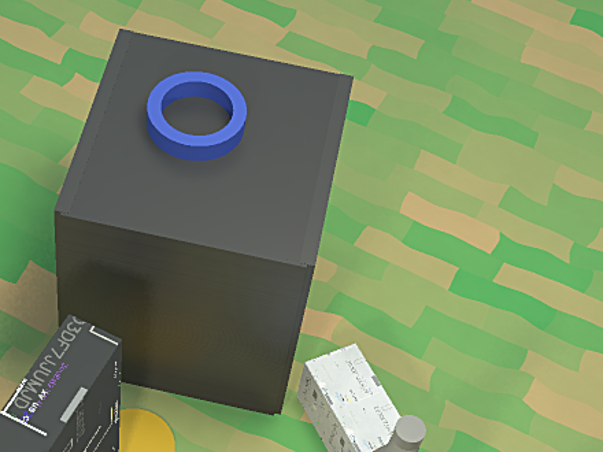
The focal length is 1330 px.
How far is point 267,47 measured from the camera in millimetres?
1907

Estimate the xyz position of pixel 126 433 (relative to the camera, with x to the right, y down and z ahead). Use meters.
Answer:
(-0.199, 0.237, 1.508)

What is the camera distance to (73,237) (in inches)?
52.72

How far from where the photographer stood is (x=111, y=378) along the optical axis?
1.257 meters

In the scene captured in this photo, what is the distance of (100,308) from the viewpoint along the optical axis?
1435 millimetres

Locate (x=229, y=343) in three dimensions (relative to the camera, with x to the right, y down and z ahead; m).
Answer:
(-0.078, 0.127, 1.444)

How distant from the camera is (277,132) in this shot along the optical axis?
1.412 m

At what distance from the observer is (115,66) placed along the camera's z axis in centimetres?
144.0

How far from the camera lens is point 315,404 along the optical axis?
1.520 metres

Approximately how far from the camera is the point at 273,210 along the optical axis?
1.349 meters

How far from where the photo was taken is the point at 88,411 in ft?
4.024
